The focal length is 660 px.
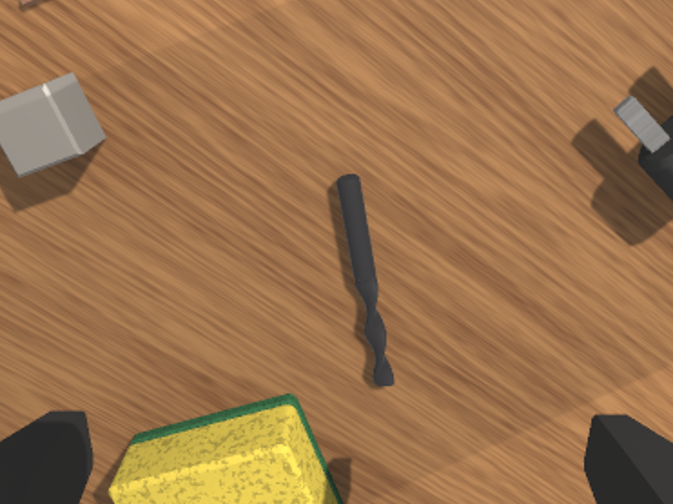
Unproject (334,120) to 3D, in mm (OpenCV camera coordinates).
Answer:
(-1, -42, 211)

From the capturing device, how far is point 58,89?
195mm

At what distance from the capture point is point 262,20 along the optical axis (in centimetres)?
19.9

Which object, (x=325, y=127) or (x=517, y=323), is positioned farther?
(x=517, y=323)

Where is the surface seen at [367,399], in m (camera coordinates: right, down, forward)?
(0.012, 0.057, 0.255)

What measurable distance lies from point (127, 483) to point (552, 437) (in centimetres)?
16.1

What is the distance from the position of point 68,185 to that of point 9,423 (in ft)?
0.356

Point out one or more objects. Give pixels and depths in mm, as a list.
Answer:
- cube (44, 126): 192 mm

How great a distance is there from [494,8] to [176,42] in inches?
3.80

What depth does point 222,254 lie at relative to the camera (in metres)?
0.232

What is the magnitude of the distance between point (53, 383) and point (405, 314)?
0.456ft

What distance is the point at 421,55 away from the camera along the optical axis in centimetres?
20.2

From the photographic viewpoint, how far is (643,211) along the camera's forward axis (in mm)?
220

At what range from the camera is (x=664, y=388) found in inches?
9.80

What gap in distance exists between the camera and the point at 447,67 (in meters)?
0.203

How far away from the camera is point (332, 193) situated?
221 millimetres
